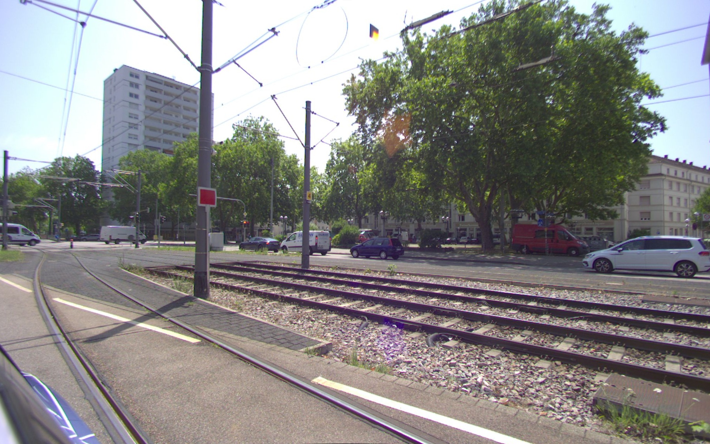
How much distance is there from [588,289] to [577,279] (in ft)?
6.54

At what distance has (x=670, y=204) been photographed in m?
71.4

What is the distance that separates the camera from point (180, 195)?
192ft

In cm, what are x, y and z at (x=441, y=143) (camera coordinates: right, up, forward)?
(624, 511, 2507)

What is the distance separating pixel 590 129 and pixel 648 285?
2980 centimetres

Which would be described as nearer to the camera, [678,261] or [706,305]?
[706,305]

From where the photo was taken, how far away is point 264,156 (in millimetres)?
58575

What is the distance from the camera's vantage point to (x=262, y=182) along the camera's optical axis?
2626 inches

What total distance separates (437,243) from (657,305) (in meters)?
24.2

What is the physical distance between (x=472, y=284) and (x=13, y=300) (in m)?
11.6

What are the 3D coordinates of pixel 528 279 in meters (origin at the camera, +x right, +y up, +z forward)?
(5.68, -1.82, 11.72)

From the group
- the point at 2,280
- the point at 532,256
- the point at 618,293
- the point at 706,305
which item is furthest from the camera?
the point at 532,256

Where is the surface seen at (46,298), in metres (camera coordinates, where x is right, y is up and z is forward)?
(-6.45, -1.61, 7.84)

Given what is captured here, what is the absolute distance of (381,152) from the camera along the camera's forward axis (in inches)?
1513

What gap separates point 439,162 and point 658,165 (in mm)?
67788

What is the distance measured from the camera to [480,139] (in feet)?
80.8

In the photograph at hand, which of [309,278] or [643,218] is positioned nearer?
[309,278]

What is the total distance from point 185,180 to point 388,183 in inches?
1711

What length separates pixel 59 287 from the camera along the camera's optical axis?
9.46 meters

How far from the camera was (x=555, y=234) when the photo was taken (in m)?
28.9

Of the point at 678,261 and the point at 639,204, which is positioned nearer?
the point at 678,261

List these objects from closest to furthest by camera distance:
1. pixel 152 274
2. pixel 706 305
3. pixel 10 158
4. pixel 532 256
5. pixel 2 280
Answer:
pixel 706 305 < pixel 2 280 < pixel 152 274 < pixel 532 256 < pixel 10 158

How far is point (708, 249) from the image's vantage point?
562 inches
